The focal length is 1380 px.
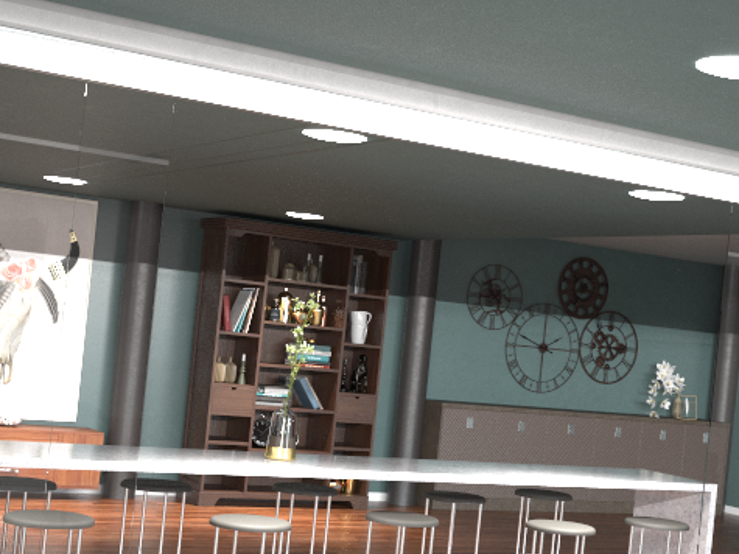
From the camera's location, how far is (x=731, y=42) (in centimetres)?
308

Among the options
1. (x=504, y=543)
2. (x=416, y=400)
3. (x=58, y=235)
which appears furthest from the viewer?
(x=416, y=400)

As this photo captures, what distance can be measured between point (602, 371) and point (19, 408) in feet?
28.2

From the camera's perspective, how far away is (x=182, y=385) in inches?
393

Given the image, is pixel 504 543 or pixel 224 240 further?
pixel 224 240

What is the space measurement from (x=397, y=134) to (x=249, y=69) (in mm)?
518

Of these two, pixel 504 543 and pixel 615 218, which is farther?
pixel 504 543

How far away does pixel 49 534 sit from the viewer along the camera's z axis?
3671mm

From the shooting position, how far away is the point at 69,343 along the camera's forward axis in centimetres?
369

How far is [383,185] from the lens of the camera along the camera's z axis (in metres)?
6.94

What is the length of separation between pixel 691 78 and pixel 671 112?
20.4 inches

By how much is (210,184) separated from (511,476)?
2602 millimetres

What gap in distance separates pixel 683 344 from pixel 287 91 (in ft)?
28.9

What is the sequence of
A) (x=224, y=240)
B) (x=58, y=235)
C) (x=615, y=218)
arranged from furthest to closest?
(x=224, y=240) > (x=615, y=218) > (x=58, y=235)

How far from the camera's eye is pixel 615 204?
21.7 feet

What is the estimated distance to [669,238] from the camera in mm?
10220

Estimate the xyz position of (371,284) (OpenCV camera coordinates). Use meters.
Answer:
(0.02, 0.05, 10.39)

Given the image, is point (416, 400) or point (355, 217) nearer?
point (355, 217)

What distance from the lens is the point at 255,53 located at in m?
3.82

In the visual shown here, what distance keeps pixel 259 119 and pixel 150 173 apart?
138cm

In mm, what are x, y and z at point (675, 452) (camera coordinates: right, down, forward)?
(2620, 1497, 11582)

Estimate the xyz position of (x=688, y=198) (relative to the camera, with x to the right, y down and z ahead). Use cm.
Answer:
(141, -35, 604)

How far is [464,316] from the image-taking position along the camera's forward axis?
11063 mm
